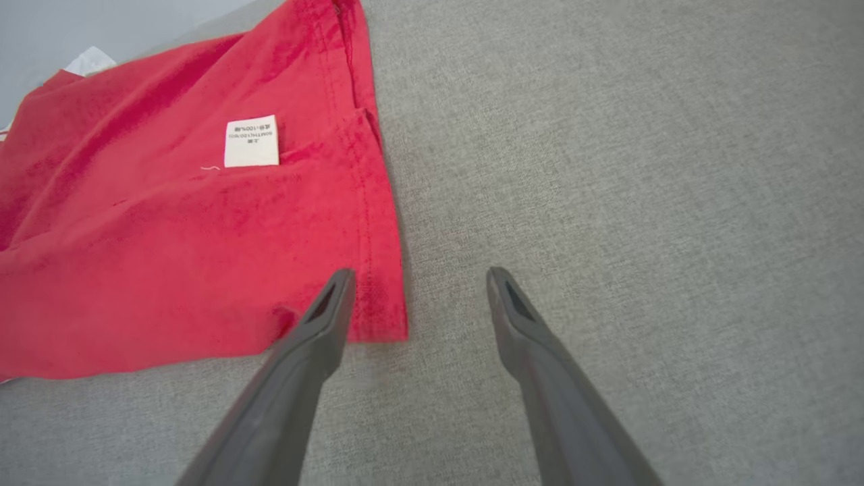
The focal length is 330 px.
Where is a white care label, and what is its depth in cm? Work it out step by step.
Pixel: (250, 133)
Opposite edges: (225, 142), (277, 140)
Apparent size = √((277 − 225)² + (142 − 140)²) = 52 px
Real size ≈ 2.8 cm
Depth = focal length × real size / apparent size = 330 × 2.8 / 52 = 17.8 cm
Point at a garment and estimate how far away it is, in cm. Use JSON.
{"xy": [172, 257], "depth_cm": 15.7}
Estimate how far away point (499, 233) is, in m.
0.14
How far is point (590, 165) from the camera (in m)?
0.15
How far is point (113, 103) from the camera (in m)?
0.22
